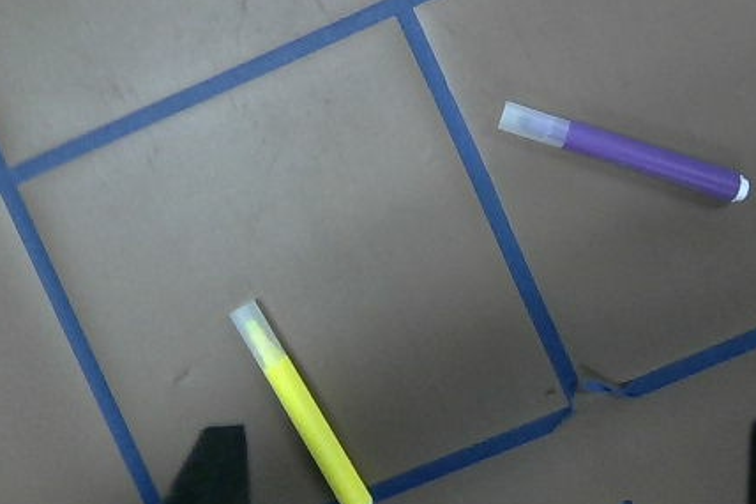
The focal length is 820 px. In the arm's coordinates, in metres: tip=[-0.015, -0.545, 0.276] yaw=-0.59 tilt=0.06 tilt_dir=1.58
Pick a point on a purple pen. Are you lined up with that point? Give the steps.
Purple pen: at (723, 183)
Spot straight below the gripper: (480, 216)
Gap right in the picture ≈ 0.125 m
Gap up in the picture ≈ 0.019 m
Picture right, in the arm's axes = (cos(yaw), sin(yaw)) = (cos(-0.59), sin(-0.59)) = (0.831, -0.556)
Picture up, in the arm's axes = (-sin(yaw), cos(yaw)) = (0.556, 0.831)
Move = gap right × picture right + gap up × picture up = 0.125 × (0.831, -0.556) + 0.019 × (0.556, 0.831) = (0.114, -0.054) m
Target = tip + move = (-0.015, -0.545) + (0.114, -0.054) = (0.099, -0.599) m
Length of the move = √(0.114² + (-0.054)²) = 0.126 m
Lined up (within 0.02 m)? 0.126 ≥ 0.02, so no
